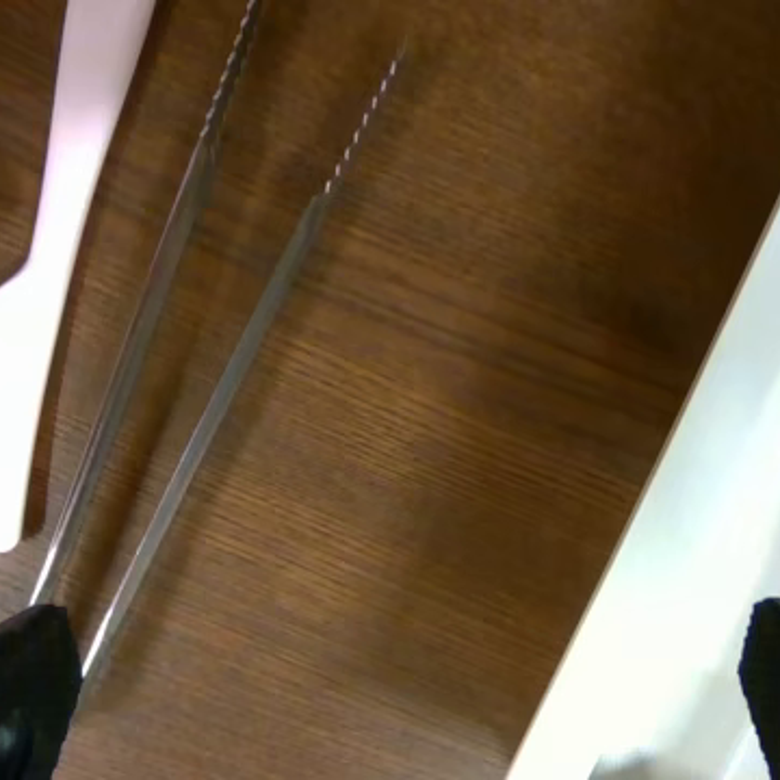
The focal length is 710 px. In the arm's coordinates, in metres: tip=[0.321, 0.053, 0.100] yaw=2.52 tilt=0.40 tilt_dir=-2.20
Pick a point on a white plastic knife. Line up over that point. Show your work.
White plastic knife: at (20, 336)
Going straight down, the gripper lands at: (411, 487)
Offset right in the image ≈ -0.109 m
Offset up in the image ≈ 0.042 m
Image right, in the arm's axes = (cos(yaw), sin(yaw)) = (cos(2.52), sin(2.52)) = (-0.813, 0.582)
Image up, in the arm's axes = (-sin(yaw), cos(yaw)) = (-0.582, -0.813)
Move = offset right × image right + offset up × image up = -0.109 × (-0.813, 0.582) + 0.042 × (-0.582, -0.813) = (0.064, -0.098) m
New position = tip + move = (0.321, 0.053) + (0.064, -0.098) = (0.385, -0.045) m
Length of the move = √(0.064² + (-0.098)²) = 0.117 m
Lined up before moving (within 0.02 m)? 0.117 ≥ 0.02, so no
